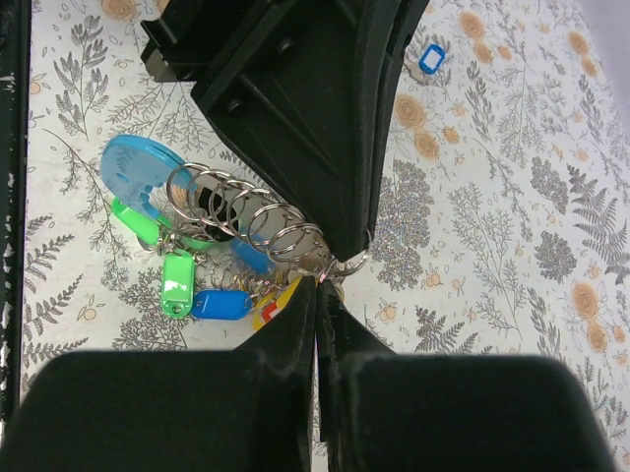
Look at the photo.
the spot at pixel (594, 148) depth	50.4 centimeters
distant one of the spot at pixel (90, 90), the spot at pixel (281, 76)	the spot at pixel (90, 90)
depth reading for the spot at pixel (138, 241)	28.0 centimeters
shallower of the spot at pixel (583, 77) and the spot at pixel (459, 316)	the spot at pixel (459, 316)
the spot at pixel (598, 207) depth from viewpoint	47.5 centimeters
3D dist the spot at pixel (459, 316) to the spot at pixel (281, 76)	29.9 centimeters
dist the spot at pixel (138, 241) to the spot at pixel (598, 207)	52.0 centimeters
